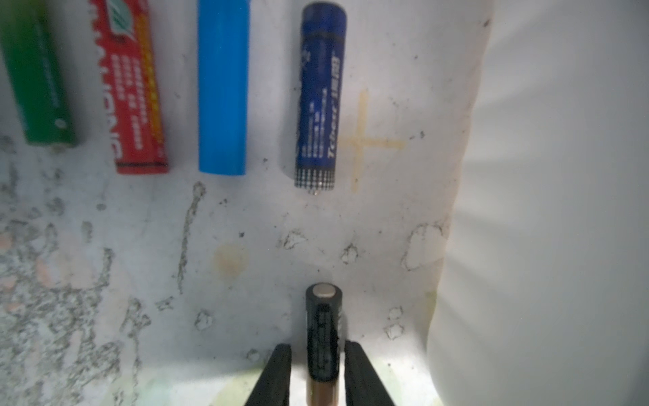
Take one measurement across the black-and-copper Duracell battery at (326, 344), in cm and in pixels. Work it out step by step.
Physical size ≈ 1.2 cm
Edges: (307, 344), (340, 344)
Size in the image = 340 − 307 = 33 px
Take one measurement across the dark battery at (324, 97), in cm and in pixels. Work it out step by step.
Physical size ≈ 1.1 cm
Edges: (300, 96), (339, 99)
Size in the image = √((339 − 300)² + (99 − 96)²) = 39 px
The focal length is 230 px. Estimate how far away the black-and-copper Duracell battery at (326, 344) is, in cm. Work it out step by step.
Distance = focal length × physical size / size in the image = 230 × 1.2 / 33 = 8.4 cm
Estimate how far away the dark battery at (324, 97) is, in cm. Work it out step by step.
Distance = focal length × physical size / size in the image = 230 × 1.1 / 39 = 6.5 cm
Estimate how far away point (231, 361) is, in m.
0.095
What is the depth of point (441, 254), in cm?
9.3
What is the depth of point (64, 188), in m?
0.075
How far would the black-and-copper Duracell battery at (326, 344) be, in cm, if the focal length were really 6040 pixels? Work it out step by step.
Distance = focal length × physical size / size in the image = 6040 × 1.2 / 33 = 219.6 cm
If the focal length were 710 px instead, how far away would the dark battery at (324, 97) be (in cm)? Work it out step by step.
Distance = focal length × physical size / size in the image = 710 × 1.1 / 39 = 20.0 cm
